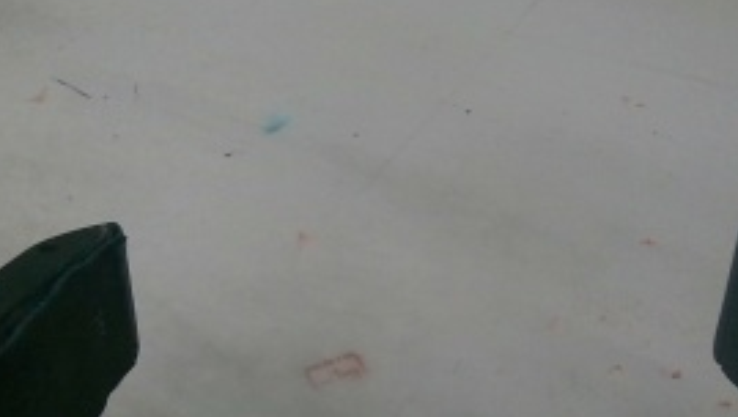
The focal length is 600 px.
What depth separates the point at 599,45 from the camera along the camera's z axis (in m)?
0.28

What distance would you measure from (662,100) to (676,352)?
129 mm

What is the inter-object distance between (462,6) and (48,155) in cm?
20.4

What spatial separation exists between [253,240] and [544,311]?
3.36 inches

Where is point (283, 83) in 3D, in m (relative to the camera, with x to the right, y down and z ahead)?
(-0.034, -0.051, 0.245)

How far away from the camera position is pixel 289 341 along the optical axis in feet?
0.49

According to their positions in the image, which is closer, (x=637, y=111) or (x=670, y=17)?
(x=637, y=111)

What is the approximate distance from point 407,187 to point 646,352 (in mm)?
86

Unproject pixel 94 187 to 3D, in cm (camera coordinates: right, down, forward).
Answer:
(-8.9, -0.7, 19.4)

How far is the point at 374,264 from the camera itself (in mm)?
171

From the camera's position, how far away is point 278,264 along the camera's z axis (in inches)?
6.69

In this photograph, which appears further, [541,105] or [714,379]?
[541,105]

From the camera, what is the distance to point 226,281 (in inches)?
6.49

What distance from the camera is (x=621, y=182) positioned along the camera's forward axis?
0.20 metres

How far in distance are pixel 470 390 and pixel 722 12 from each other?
0.28 metres

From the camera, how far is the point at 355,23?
288 millimetres

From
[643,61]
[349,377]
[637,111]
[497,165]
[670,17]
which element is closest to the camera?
[349,377]

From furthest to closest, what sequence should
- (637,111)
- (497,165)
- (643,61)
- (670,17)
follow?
(670,17) > (643,61) > (637,111) > (497,165)

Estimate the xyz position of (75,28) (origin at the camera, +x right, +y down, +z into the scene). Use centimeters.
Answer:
(-13.6, -8.3, 27.9)

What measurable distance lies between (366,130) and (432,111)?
0.03 meters

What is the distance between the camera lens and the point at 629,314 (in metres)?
0.16

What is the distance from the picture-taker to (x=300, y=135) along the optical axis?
21.8 centimetres

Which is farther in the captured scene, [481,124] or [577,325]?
[481,124]
